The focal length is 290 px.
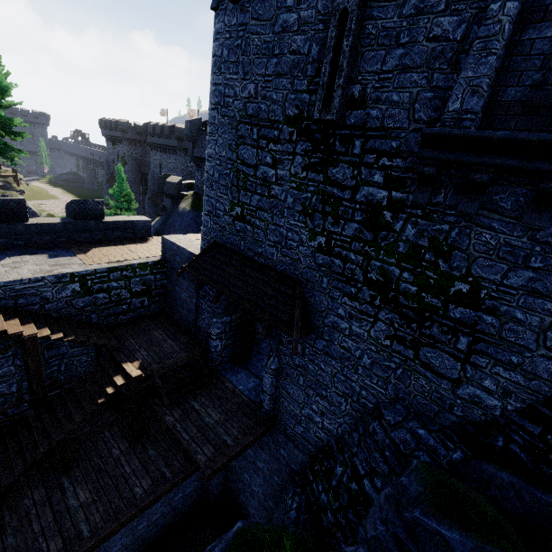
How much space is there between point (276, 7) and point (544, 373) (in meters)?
10.4

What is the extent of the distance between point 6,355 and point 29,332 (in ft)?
8.11

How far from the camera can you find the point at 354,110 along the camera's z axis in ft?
22.2

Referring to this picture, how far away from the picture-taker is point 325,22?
6884 mm

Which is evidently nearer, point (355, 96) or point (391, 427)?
point (355, 96)

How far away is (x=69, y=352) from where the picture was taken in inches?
470

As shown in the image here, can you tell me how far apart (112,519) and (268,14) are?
15483 mm

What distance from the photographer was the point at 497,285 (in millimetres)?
5531

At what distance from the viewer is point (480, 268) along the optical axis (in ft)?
18.6

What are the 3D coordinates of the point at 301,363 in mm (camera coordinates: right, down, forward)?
(829, 2841, 9271)

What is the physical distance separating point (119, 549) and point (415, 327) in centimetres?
1308

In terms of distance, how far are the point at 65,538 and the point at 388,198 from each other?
12964 millimetres

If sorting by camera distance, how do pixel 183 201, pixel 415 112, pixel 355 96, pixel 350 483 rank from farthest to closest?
pixel 183 201
pixel 350 483
pixel 355 96
pixel 415 112

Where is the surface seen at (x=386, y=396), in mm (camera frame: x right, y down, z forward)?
(2874, 3137, 7476)

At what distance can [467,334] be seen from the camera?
6.00 m

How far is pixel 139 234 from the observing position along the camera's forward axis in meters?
16.0

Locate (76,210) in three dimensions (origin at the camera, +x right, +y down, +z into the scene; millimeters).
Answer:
(-9420, -3074, 13622)

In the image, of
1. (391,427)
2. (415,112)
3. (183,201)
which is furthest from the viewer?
(183,201)

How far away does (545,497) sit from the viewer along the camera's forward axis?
16.6 feet

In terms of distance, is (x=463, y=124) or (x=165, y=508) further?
(x=165, y=508)

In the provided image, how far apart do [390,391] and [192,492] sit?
10724 mm

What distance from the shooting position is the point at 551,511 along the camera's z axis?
4981mm

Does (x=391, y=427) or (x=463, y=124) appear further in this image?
(x=391, y=427)
